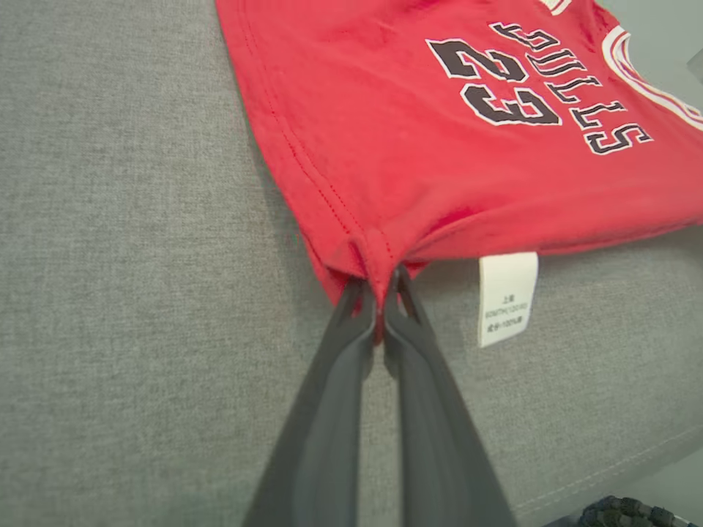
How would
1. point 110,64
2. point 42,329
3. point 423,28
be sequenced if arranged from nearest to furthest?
1. point 42,329
2. point 110,64
3. point 423,28

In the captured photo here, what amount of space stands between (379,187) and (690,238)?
0.251 m

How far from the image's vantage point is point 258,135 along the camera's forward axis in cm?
16.7

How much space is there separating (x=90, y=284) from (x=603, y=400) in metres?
0.243

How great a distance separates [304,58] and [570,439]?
0.816 feet

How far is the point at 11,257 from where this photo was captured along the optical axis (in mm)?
127

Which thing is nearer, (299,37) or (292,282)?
(292,282)

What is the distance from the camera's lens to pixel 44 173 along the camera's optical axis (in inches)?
5.52

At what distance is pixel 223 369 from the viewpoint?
0.443 ft

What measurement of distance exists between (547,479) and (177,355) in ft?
0.570

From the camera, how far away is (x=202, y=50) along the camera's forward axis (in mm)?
186

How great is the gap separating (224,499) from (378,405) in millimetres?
63

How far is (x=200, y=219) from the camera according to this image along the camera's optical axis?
151mm

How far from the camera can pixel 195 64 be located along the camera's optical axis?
0.181 meters

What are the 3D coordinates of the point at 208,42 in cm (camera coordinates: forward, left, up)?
(19.0, 7.7, 11.9)

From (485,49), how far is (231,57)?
0.186m

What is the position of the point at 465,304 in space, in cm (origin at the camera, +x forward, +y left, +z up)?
(17.1, -5.5, -2.0)

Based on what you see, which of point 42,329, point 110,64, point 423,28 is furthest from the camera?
point 423,28

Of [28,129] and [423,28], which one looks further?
[423,28]

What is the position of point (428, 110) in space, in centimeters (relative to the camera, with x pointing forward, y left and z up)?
(20.6, -4.5, 9.0)

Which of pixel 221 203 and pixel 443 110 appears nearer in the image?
pixel 221 203

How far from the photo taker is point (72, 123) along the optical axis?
151 mm

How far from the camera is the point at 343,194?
0.531 ft
